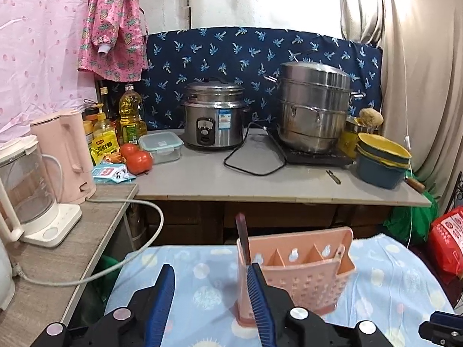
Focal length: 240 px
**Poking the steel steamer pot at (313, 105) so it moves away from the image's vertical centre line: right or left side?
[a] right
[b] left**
b

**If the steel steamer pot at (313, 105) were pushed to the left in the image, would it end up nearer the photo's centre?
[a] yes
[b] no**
a

